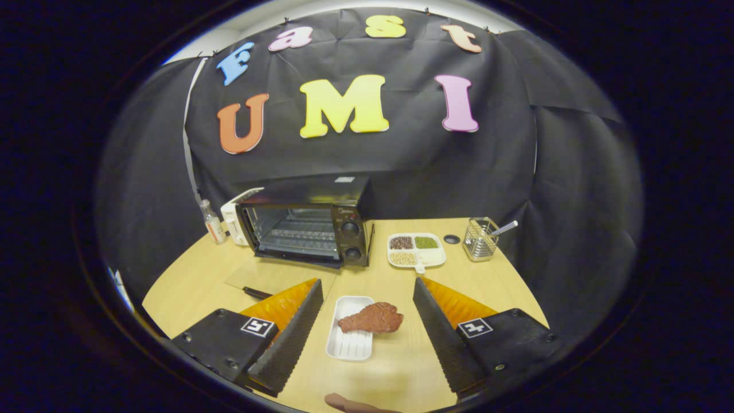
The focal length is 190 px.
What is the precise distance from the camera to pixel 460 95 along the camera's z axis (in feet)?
1.790

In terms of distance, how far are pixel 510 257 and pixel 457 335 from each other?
3.218 ft

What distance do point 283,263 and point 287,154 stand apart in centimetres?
51.6

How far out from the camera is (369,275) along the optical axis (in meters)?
0.417

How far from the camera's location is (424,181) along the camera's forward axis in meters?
0.727

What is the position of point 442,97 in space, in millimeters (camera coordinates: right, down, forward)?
(283, -516, 571)

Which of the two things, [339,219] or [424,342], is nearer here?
[424,342]

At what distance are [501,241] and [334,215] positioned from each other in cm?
83.4

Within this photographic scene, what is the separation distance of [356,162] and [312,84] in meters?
0.458

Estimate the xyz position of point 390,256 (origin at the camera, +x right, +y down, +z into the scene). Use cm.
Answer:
(4.8, 14.4, 46.7)

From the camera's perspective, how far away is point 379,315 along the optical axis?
9.28 inches

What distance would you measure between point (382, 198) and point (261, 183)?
57.1cm

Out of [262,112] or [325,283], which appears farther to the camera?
[262,112]

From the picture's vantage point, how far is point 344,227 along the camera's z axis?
1.218 feet

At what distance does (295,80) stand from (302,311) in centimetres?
90.5

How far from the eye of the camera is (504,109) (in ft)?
1.722

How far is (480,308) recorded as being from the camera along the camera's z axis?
8.2 centimetres

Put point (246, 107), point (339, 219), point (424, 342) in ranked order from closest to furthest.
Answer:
point (424, 342), point (339, 219), point (246, 107)

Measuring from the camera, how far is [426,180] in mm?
726

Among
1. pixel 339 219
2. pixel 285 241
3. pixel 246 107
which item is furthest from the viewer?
pixel 246 107

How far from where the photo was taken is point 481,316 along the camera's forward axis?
0.073 meters

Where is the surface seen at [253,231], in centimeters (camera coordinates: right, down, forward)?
(-34.0, 7.4, 44.4)

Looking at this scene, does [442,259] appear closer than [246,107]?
Yes
